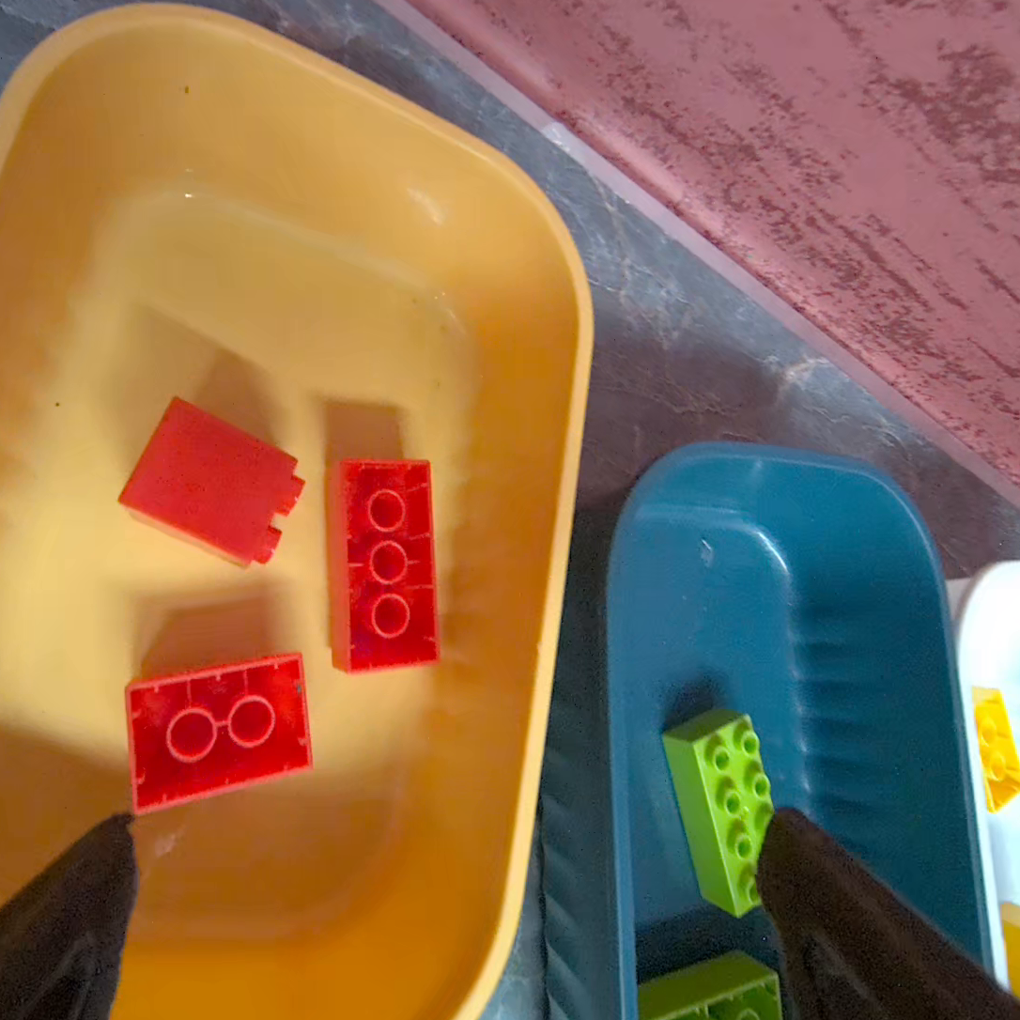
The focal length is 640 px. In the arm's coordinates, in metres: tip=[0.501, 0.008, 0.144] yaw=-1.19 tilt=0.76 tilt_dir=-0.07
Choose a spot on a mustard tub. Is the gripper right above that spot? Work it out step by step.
Mustard tub: at (226, 235)
Spot straight below the gripper: (306, 741)
Gap right in the picture ~ -0.031 m
Gap up in the picture ~ 0.156 m
Picture right, in the arm's axes = (cos(yaw), sin(yaw)) = (cos(-1.19), sin(-1.19)) = (0.372, -0.928)
Picture up, in the arm's axes = (-sin(yaw), cos(yaw)) = (0.928, 0.372)
Move = gap right * picture right + gap up * picture up = -0.031 * (0.372, -0.928) + 0.156 * (0.928, 0.372) = (0.133, 0.087) m
New position = tip + move = (0.501, 0.008) + (0.133, 0.087) = (0.634, 0.095) m
Distance to move = sqrt(0.133**2 + 0.087**2) = 0.159 m
Lined up (within 0.02 m)? 0.159 >= 0.02, so no
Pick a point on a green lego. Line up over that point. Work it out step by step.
Green lego: at (715, 755)
Spot straight below the gripper: (306, 741)
Gap right in the picture ~ 0.159 m
Gap up in the picture ~ -0.015 m
Picture right, in the arm's axes = (cos(yaw), sin(yaw)) = (cos(-1.19), sin(-1.19)) = (0.372, -0.928)
Picture up, in the arm's axes = (-sin(yaw), cos(yaw)) = (0.928, 0.372)
Move = gap right * picture right + gap up * picture up = 0.159 * (0.372, -0.928) + (-0.015) * (0.928, 0.372) = (0.045, -0.153) m
New position = tip + move = (0.501, 0.008) + (0.045, -0.153) = (0.546, -0.145) m
Distance to move = sqrt(0.045**2 + (-0.153)**2) = 0.159 m
Lined up already (within 0.02 m)? 0.159 >= 0.02, so no
